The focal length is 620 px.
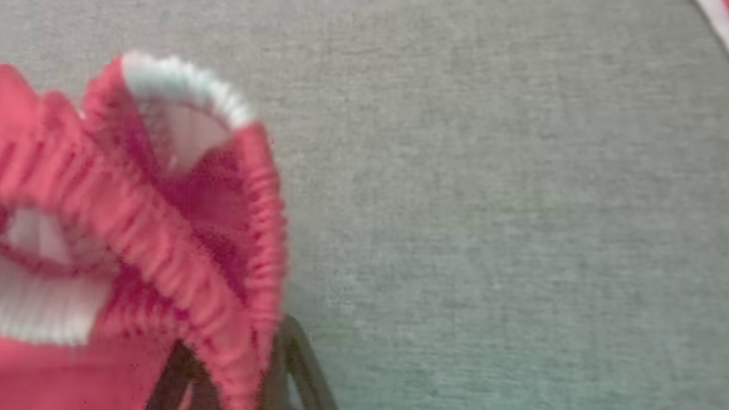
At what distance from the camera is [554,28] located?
180mm

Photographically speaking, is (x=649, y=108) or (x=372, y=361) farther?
(x=649, y=108)

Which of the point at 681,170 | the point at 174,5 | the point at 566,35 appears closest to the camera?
the point at 681,170

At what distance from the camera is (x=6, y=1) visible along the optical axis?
216 mm

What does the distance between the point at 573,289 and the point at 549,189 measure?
0.082 ft

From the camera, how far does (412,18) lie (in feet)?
0.611

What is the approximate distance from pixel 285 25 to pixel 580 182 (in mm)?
93

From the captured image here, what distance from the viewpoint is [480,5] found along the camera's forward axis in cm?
18.6

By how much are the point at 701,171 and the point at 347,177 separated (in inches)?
3.10

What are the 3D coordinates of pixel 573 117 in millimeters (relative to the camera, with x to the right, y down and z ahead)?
(49, -20, 166)

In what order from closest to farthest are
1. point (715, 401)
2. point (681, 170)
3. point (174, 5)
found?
point (715, 401) → point (681, 170) → point (174, 5)

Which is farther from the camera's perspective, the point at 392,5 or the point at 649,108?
the point at 392,5

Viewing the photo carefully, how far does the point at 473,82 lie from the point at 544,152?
27 millimetres

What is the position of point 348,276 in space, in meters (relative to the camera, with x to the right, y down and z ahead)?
(-0.004, 0.017, 0.151)

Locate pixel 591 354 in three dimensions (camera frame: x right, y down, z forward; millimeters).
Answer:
(47, 32, 140)

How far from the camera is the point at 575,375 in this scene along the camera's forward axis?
138mm

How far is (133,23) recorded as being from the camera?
199mm

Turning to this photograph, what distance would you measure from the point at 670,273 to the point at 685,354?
1.8 centimetres

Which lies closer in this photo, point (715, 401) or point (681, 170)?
point (715, 401)

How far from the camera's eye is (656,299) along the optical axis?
14.4cm

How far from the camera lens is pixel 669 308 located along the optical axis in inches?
5.64

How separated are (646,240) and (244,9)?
12.8 cm

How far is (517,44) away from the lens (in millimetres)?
178
